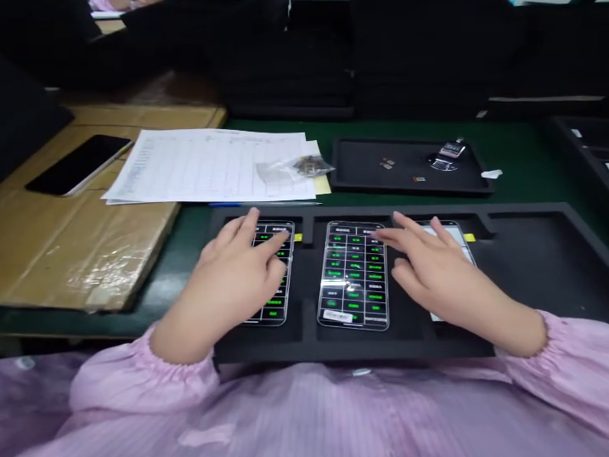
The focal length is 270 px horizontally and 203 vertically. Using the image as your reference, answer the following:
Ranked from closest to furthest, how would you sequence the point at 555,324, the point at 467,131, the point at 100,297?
the point at 555,324
the point at 100,297
the point at 467,131

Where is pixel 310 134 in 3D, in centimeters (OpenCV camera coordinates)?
(1.3, -24.2, 49.6)

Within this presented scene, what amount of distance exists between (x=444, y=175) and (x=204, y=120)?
0.447m

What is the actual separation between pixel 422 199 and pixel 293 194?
0.198 meters

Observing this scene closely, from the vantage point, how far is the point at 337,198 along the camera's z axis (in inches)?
16.08

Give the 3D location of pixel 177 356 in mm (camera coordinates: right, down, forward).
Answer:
(-90, 119, 216)

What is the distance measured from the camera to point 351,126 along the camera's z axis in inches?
19.79

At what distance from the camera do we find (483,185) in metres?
0.398

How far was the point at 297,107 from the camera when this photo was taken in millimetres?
502

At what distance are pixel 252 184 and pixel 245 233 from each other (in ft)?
0.541

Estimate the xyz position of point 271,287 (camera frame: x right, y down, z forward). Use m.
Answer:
(-0.029, 0.067, 0.254)

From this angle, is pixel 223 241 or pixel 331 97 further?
pixel 331 97

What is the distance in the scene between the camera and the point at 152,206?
390 millimetres

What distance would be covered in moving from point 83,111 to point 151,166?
28.2 centimetres

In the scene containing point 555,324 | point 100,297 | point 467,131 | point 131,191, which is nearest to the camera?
point 555,324

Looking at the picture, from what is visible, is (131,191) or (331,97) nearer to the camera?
(131,191)

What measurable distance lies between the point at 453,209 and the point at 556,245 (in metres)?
0.138

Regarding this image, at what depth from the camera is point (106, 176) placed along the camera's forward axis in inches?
16.47

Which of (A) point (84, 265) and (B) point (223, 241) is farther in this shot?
(A) point (84, 265)

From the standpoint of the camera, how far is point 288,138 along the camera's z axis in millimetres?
482

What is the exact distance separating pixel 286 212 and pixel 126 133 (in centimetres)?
37.2

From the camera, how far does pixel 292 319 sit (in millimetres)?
302

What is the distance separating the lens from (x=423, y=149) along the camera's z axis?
0.452 m
